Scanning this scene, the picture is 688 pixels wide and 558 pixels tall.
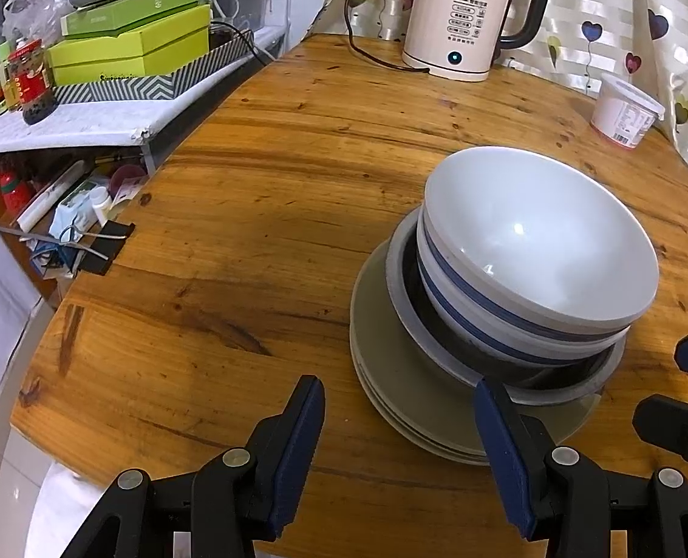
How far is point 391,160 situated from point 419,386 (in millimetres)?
229

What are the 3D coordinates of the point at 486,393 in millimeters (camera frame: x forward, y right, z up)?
(99, 41, -34)

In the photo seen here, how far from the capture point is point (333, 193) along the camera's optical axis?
29.3cm

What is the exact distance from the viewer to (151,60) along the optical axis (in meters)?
0.39

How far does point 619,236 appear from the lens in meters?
0.14

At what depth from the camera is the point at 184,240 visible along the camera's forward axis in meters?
0.26

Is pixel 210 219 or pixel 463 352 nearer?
pixel 463 352

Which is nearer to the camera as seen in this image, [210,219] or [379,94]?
[210,219]

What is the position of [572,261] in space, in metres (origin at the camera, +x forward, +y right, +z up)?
(0.158, 0.111, 0.009)

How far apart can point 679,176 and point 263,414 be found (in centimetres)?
67.8

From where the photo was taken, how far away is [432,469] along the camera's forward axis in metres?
0.17

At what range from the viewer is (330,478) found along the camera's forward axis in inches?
6.42

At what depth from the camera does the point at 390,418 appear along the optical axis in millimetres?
159

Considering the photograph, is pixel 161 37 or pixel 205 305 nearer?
pixel 205 305

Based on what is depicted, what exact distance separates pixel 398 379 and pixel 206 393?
0.10 m

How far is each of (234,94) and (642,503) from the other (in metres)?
0.50

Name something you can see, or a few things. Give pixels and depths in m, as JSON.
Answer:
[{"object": "table", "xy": [290, 223], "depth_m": 0.270}]

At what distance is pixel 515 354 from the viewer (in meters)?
0.12
